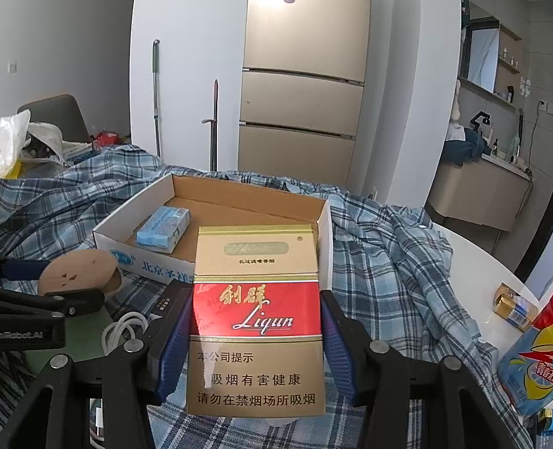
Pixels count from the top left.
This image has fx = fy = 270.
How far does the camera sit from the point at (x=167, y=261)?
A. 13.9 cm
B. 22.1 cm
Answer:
B
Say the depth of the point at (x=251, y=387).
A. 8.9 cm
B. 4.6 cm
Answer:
A
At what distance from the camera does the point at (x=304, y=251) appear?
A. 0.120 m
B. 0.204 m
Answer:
A
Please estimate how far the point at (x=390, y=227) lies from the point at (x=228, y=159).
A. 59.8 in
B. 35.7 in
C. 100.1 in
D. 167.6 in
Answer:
A
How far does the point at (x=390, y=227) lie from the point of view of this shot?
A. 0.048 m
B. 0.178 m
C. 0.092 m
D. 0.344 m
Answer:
D
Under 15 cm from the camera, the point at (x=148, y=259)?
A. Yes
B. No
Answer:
B
